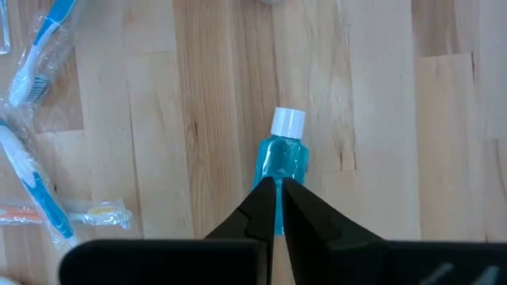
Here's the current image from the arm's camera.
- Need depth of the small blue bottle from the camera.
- ~17.9 centimetres
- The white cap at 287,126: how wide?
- ~2.2 centimetres
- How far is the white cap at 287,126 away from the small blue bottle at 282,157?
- ~2.2 centimetres
